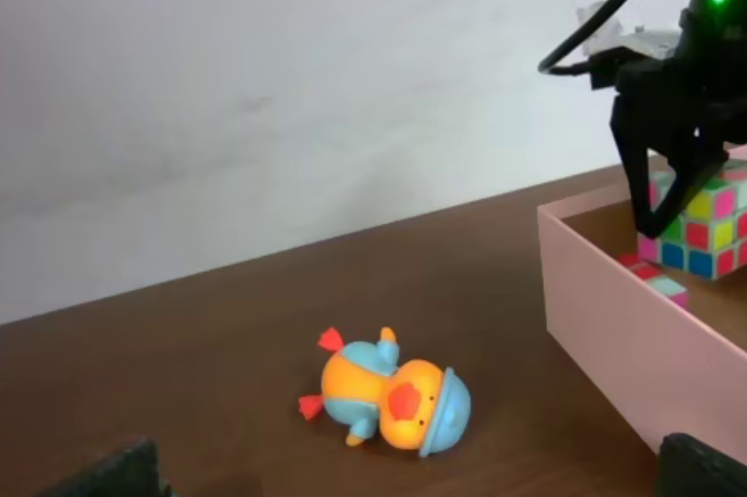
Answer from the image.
Horizontal alignment with the cube at (722, 232) requires moving which way, left or right?
right
How far are the tips of the gripper jaws from the yellow toy (inches)? Roughly is fine.
8 in
how far do the fingers have to go forward to get to the cube at (722, 232)
(in inches) Roughly is fine.
8 in
